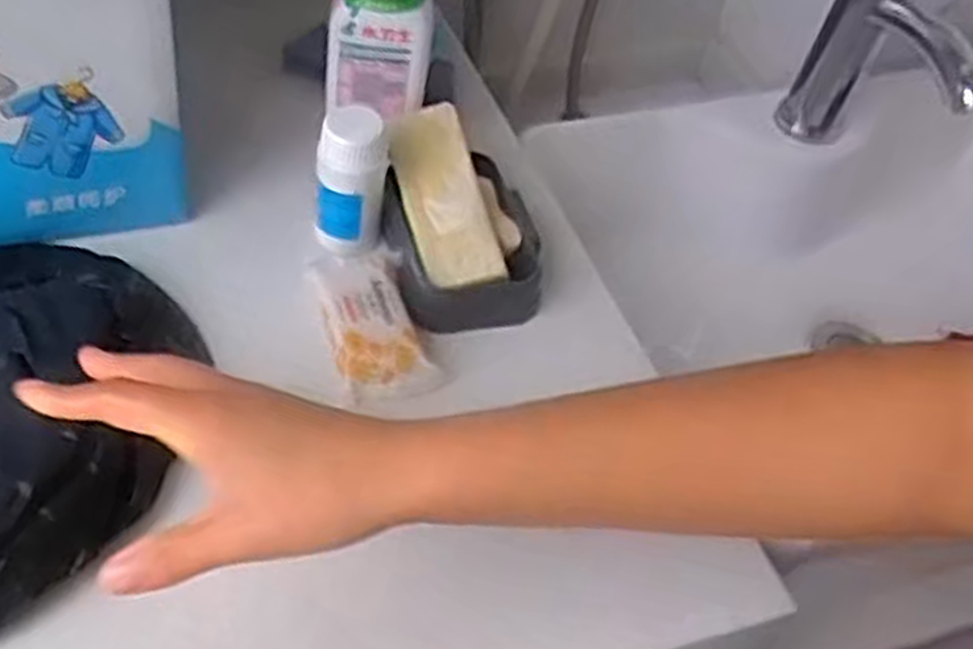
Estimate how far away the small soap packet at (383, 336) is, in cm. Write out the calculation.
Opposite edges: (320, 245), (395, 399)
Actual size ≈ 10.1 cm
Apparent size = √((395 - 320)² + (399 - 245)²) = 171 px
Focal length ≈ 1020 px
Distance from the camera = focal length × actual size / apparent size = 1020 × 10.1 / 171 = 60.2 cm
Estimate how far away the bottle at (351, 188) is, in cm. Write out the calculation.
Opposite edges: (355, 105), (345, 253)
Actual size ≈ 9.0 cm
Apparent size = √((355 - 345)² + (253 - 105)²) = 148 px
Distance from the camera = focal length × actual size / apparent size = 1020 × 9.0 / 148 = 62.0 cm
